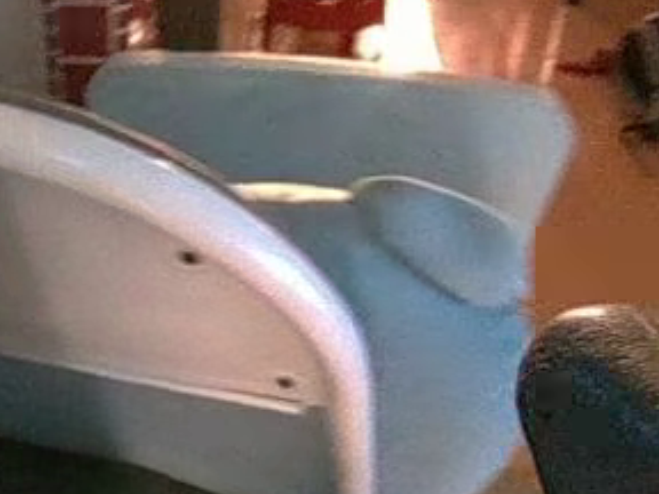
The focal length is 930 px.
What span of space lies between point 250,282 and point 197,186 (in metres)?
0.04

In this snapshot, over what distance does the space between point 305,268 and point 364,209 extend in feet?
0.24

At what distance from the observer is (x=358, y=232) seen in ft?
1.35

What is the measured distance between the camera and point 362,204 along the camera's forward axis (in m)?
0.41

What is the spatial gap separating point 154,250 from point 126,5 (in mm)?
526

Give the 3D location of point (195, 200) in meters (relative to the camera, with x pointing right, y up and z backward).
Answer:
(-0.048, 0.016, -0.324)

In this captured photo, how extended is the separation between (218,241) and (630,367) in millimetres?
251

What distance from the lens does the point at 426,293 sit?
422 millimetres

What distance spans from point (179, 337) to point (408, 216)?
11.4 centimetres

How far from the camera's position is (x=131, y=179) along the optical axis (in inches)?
12.62

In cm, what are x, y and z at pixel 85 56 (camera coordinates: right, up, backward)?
(-22.8, 17.8, -83.7)

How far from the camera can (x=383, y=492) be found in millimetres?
474

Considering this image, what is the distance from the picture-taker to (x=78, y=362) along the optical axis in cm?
44.9

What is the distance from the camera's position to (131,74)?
0.75 m

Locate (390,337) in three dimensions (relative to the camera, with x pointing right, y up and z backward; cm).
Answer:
(2.6, -4.2, -42.3)

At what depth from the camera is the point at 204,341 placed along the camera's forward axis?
1.323ft

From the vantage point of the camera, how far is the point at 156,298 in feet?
1.26

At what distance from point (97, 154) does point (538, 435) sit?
9.82 inches
